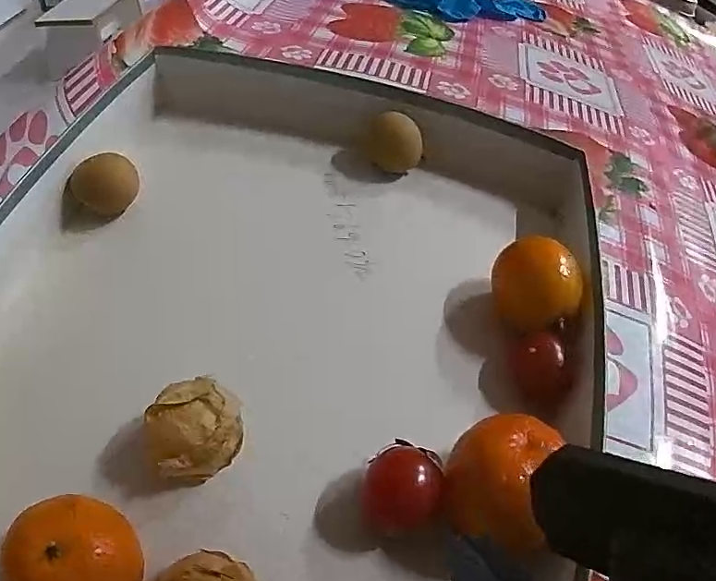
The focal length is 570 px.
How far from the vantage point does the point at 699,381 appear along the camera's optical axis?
218mm

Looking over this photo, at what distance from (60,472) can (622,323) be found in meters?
0.226

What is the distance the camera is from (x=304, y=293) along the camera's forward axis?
208 mm

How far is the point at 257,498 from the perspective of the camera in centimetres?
15.7

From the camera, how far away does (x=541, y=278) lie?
0.194 meters

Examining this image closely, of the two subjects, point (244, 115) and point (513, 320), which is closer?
point (513, 320)

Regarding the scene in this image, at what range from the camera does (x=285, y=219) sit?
0.758 ft

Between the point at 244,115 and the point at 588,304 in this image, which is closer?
the point at 588,304

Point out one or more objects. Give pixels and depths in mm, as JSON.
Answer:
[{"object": "shallow white tray", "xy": [251, 312], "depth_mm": 199}]

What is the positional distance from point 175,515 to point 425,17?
0.388m

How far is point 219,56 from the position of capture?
25.3 centimetres

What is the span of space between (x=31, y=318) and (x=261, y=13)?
28.3 cm

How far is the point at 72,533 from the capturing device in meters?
0.113

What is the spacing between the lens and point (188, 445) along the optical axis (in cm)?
14.0

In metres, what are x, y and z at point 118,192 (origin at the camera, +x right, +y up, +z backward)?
(-0.093, 0.041, -0.212)

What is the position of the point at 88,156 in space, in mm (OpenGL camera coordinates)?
(-112, 61, -221)

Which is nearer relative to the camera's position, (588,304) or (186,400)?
(186,400)

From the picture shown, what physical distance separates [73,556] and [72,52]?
1.454 metres
